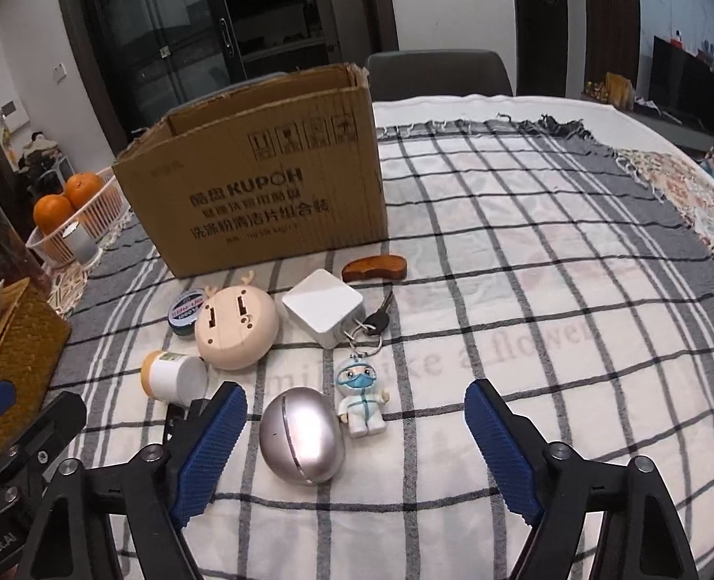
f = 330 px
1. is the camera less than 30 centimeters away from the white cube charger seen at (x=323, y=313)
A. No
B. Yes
B
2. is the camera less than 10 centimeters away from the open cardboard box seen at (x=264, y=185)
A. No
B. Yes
A
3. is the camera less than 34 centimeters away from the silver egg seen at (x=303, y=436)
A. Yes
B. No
A
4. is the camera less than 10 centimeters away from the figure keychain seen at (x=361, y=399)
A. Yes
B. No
B
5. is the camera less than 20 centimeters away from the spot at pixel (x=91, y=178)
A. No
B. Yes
A
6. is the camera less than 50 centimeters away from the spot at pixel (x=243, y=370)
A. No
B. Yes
B
